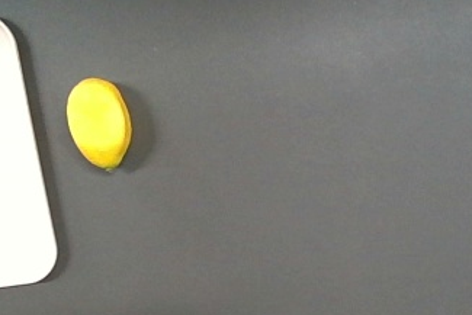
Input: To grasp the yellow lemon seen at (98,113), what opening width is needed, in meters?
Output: Approx. 0.057 meters.
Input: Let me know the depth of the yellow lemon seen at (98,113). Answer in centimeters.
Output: Approx. 51.9 centimeters.
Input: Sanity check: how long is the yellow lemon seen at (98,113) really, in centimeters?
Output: Approx. 8.4 centimeters.
